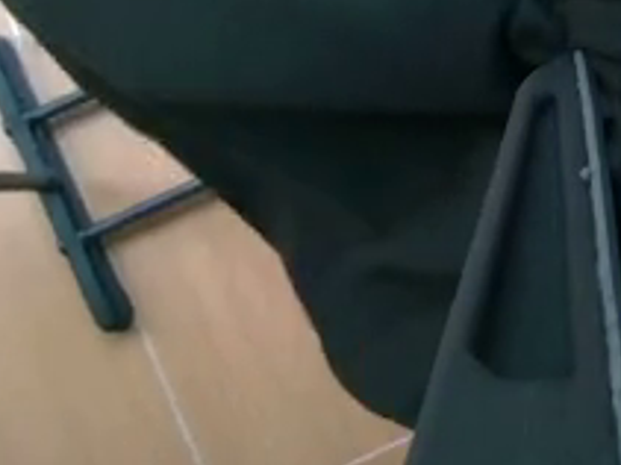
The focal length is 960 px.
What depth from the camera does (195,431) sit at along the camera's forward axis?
1.294 m

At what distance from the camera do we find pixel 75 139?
1.306 metres

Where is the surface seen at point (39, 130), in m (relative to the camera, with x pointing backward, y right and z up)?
(-1.308, -0.330, 0.133)

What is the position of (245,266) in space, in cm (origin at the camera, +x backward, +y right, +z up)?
(-127.8, -7.5, -4.0)

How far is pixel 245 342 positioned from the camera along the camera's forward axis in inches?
50.47

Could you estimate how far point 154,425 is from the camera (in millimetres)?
1301

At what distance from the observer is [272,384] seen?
1278 millimetres

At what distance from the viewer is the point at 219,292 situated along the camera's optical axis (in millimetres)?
1285

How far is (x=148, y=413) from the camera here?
4.272ft

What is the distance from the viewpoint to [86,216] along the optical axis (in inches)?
51.53

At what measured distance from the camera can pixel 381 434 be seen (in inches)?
49.54
